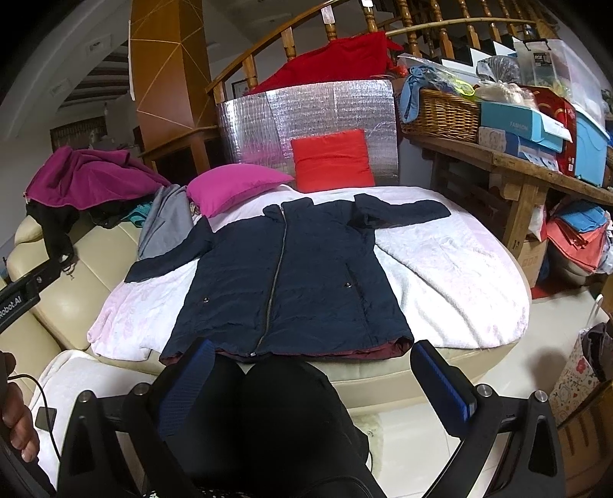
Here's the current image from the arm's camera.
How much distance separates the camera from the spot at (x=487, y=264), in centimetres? 45.4 cm
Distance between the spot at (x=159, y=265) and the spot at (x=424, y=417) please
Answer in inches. 37.3 in
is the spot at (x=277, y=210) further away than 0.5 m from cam yes
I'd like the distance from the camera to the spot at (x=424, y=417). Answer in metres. 0.519 m
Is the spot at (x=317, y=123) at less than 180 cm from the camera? yes
